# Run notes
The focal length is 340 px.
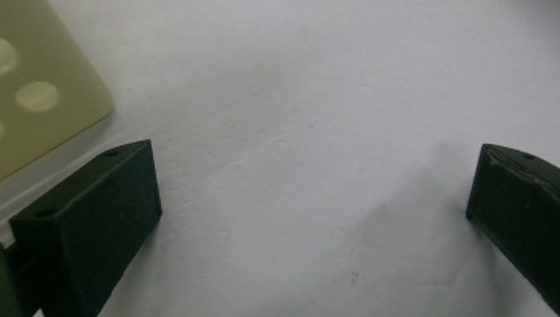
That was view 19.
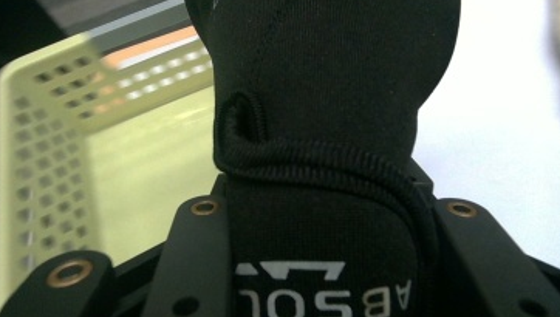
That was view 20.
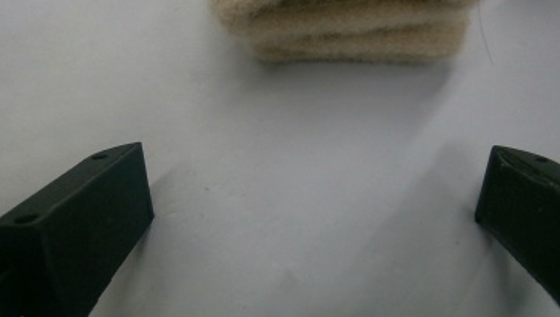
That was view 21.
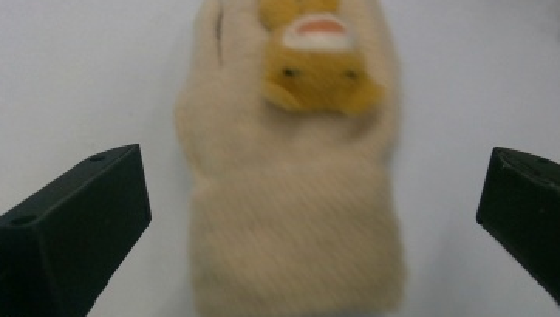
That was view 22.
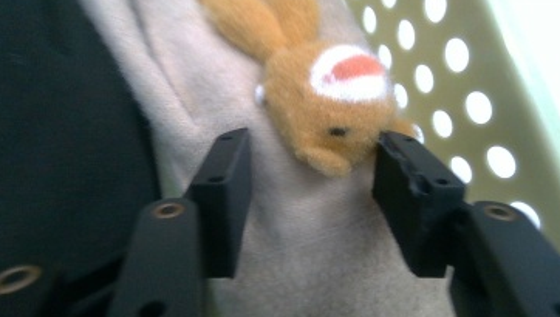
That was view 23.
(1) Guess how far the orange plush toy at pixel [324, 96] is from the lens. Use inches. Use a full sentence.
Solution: The estimated depth of the orange plush toy at pixel [324, 96] from the camera is 3.3 inches.
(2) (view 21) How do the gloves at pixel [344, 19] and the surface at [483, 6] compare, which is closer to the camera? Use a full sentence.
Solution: The gloves at pixel [344, 19] and the surface at [483, 6] differ in depth, and the closer of them is the gloves at pixel [344, 19].
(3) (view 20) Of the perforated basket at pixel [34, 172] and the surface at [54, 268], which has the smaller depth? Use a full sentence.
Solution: Checking the perforated basket at pixel [34, 172] against the surface at [54, 268], the one with less depth is the surface at [54, 268].
